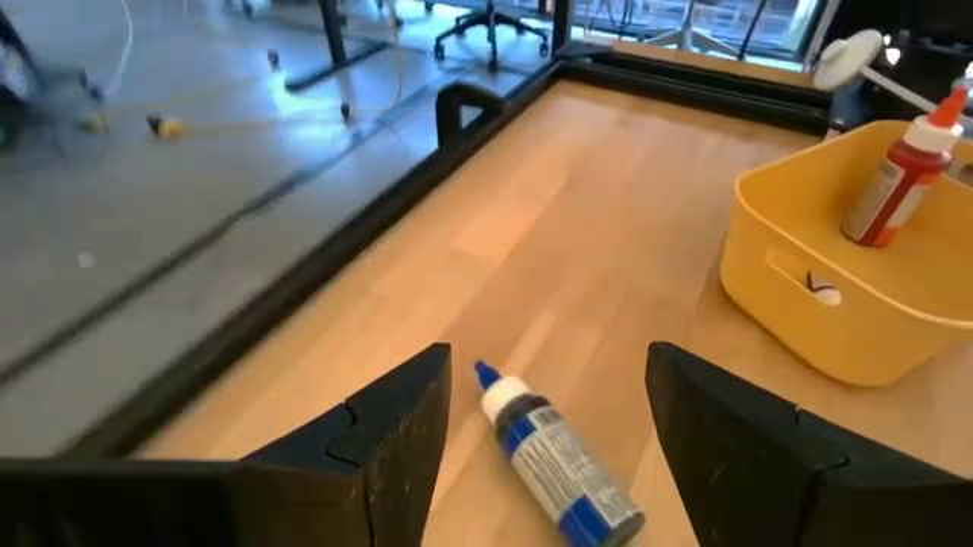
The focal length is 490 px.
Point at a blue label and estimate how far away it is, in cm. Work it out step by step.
Position in the image: (555, 455)
Edge pixels: (539, 499), (589, 457)
Span in pixels = √((589 − 539)² + (499 − 457)²) = 65 px
Actual span ≈ 3.0 cm
Distance = focal length × actual span / span in pixels = 490 × 3.0 / 65 = 22.6 cm
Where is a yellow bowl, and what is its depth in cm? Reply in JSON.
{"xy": [829, 274], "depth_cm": 25.8}
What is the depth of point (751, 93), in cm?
55.8
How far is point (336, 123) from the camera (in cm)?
221.9
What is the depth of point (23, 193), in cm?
181.2
